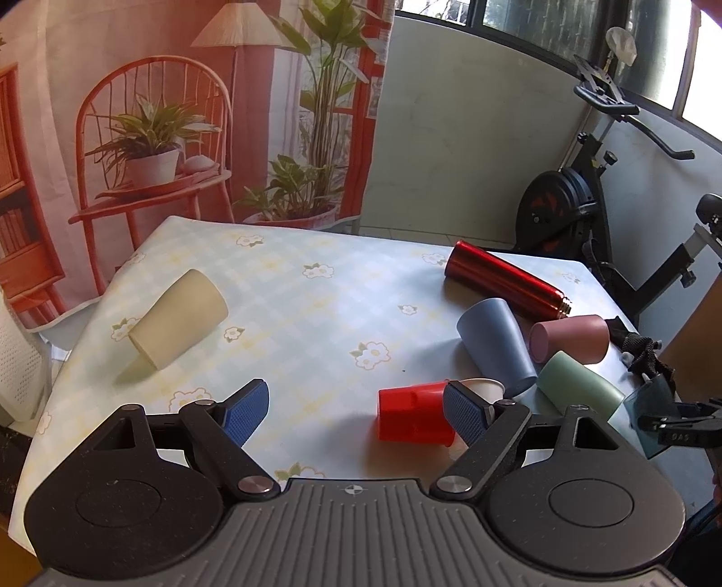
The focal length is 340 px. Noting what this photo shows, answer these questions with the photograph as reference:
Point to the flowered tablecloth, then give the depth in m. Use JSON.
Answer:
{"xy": [316, 316], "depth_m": 0.407}

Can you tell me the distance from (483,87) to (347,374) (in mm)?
1339

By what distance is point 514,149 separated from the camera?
129.3cm

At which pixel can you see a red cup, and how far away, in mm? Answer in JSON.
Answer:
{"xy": [413, 418], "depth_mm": 266}

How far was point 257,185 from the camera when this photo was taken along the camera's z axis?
900mm

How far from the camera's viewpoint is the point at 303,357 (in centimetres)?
35.8

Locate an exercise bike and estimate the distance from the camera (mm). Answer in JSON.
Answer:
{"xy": [582, 199], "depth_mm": 988}

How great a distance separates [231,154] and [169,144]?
17.6cm

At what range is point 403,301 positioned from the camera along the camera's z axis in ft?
1.481

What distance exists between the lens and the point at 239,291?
421 mm

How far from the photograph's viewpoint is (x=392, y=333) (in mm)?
403

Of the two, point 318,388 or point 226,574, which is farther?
point 318,388

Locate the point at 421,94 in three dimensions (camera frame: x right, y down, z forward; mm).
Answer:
(262, -833, 1131)

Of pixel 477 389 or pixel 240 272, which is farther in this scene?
pixel 240 272

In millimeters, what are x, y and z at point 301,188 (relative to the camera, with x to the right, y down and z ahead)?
(-166, -359, 993)

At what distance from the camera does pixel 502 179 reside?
1400 millimetres

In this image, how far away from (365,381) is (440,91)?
125.9cm

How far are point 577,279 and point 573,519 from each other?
676 mm

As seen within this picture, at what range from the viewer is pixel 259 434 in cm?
28.5

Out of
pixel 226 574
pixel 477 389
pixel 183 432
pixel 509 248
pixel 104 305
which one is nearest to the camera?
pixel 226 574
